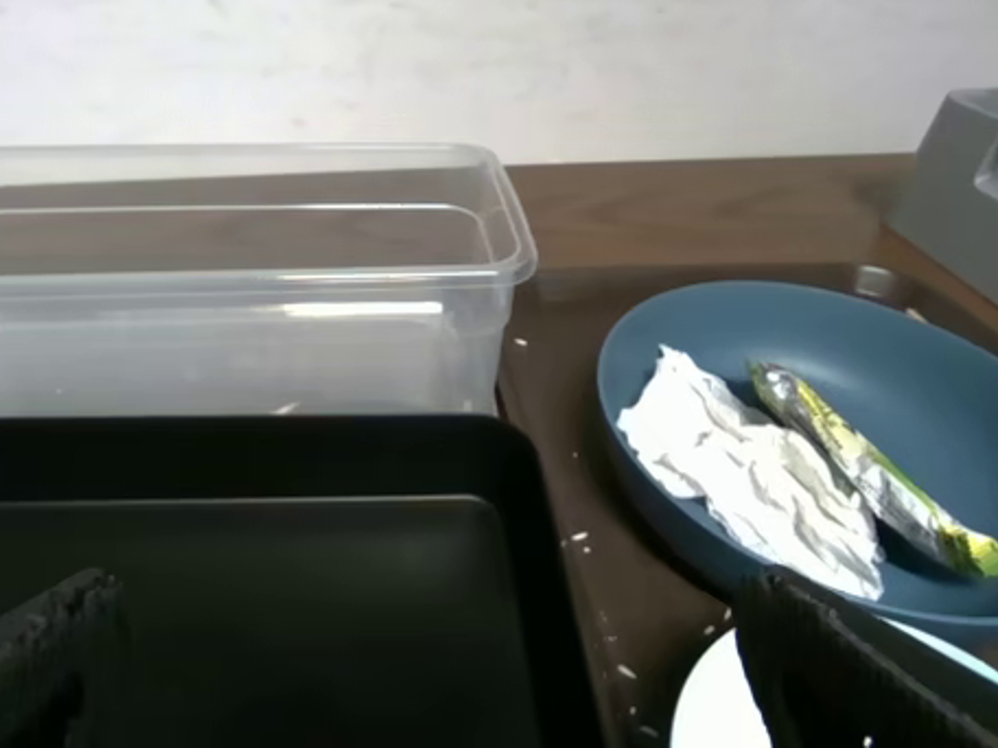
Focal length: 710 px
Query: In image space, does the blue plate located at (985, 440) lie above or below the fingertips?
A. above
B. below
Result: A
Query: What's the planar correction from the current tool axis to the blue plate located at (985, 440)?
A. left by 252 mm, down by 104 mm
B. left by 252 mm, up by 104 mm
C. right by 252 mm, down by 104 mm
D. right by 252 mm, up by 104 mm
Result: C
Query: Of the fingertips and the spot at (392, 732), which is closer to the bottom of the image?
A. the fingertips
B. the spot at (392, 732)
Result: B
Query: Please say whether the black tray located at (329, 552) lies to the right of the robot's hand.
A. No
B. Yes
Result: A
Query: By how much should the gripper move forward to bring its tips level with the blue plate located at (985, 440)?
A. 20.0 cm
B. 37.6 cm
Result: A
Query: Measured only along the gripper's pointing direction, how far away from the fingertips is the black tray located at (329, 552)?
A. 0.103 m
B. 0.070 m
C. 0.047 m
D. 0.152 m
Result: D
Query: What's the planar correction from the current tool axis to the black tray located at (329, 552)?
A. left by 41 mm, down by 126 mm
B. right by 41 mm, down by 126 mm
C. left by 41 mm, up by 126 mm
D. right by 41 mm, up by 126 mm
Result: A
